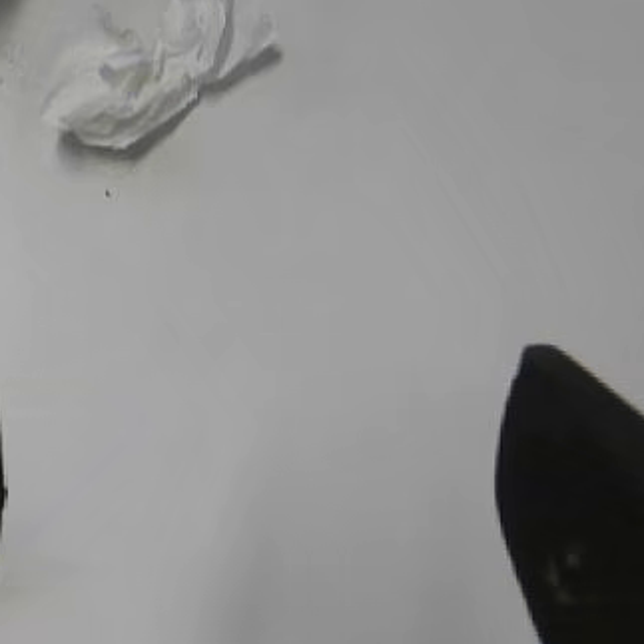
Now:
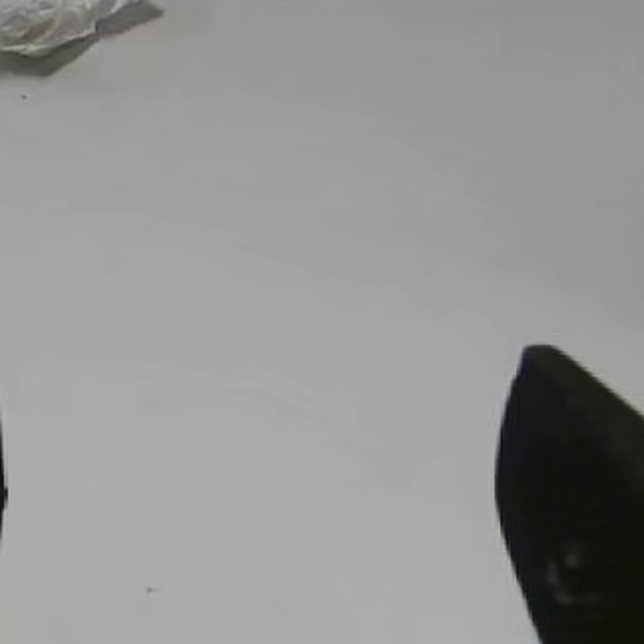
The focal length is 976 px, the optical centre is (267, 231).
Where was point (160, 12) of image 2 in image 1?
[280, 56]
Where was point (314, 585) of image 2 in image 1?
out of view
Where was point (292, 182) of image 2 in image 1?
[408, 329]
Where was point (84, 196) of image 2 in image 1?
[170, 345]
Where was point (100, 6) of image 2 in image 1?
[206, 74]
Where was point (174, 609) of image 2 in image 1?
out of view
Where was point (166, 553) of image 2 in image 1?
out of view
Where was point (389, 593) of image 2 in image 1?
out of view
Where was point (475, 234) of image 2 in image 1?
hidden
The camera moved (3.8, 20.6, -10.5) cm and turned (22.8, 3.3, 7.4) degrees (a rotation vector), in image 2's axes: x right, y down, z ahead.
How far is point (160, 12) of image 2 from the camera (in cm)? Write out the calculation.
In image 1: (280, 56)
Lens distortion: small
With the camera's turn undone = (280, 56) rotated by (-22.8, -3.3, -7.4) degrees = (226, 452)
Parallax in y = 452 - 12 = 440 px
Pixels from centre = 452 - 231 = 221 px
Depth = (focal length * move down - pixels from centre * move ahead) / parallax = (976 * 20.6 - 221 * (-10.5)) / 440 = (20105.6 - (-2320.5)) / 440 = 22426.1 / 440 = 51.0 cm
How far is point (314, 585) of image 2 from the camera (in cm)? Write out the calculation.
In image 1: out of view, so can't triangulate
Estimated depth ~ 34.5 cm
